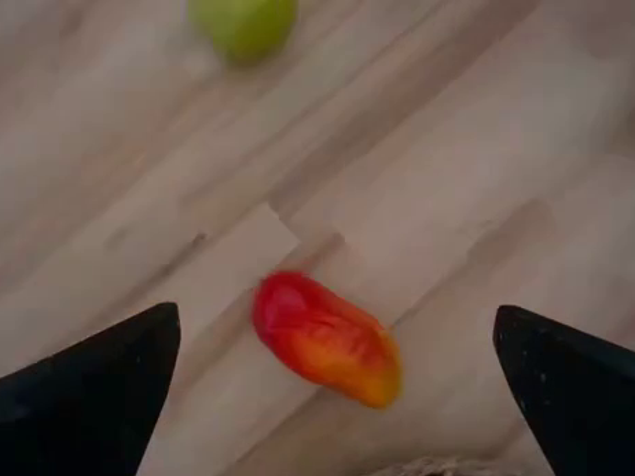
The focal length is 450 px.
Input: whats the distance gripper tips -> the red-to-orange pepper at pixel column 327, row 339
[m]
Output: 0.181
